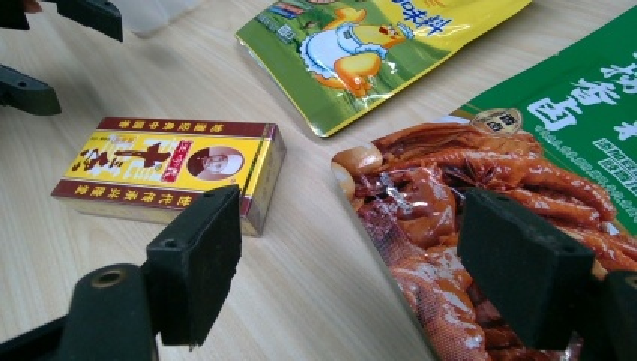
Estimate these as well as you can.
How far does the camera sit from the surface at 29,157 (cm)? Just the number.
23.9

How far does the camera sit from the packet seen at 451,187 (cm)? Just the number.
15.9

How far does the camera sit from the surface at 260,191 (cm)? Just the number.
16.8

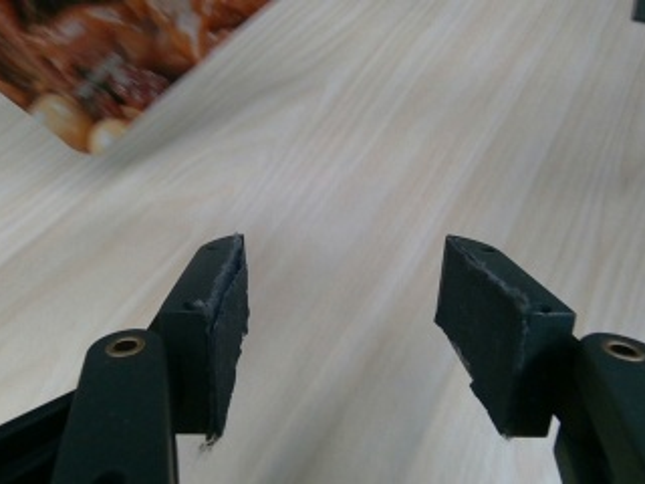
How far does the camera sit from the pouch seen at 95,61 (cm)? Just the number.
18.6

How far does the camera sit from the surface at 234,299 (cm)? Just the number.
9.0

How far does the camera sit from the surface at 69,132 (cm)? Just the number.
19.5

